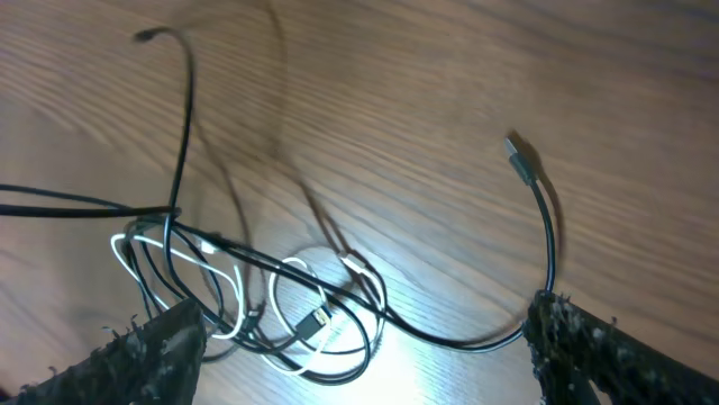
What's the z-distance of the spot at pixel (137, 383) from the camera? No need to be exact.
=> 8 centimeters
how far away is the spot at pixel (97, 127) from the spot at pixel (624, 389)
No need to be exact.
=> 48 centimeters
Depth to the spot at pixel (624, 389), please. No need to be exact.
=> 7 centimeters
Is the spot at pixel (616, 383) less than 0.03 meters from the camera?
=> no
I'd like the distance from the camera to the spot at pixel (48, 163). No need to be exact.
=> 43 centimeters
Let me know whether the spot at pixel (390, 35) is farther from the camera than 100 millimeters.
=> yes
